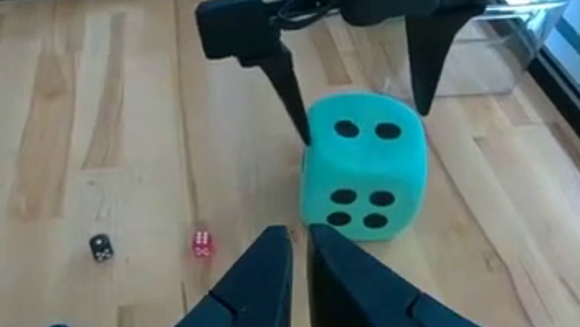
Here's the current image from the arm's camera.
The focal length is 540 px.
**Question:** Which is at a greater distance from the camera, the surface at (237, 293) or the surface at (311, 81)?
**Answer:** surface at (311, 81)

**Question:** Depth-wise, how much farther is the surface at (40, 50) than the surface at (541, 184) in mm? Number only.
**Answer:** 82

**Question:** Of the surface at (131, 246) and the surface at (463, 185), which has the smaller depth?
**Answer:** surface at (131, 246)

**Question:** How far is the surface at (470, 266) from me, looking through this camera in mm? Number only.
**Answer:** 397

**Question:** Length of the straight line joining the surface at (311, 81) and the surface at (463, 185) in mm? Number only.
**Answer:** 175

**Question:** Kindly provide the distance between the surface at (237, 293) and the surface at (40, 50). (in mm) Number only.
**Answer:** 543

